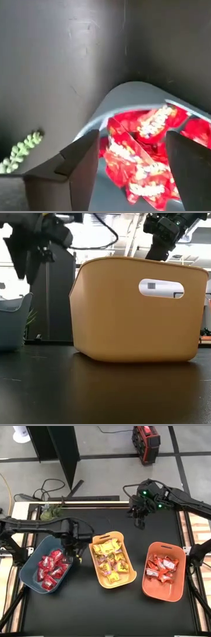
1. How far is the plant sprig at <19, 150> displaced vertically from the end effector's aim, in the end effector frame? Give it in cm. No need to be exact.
10 down
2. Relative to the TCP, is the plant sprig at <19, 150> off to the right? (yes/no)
no
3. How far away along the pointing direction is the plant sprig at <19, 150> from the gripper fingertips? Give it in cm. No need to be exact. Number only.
15
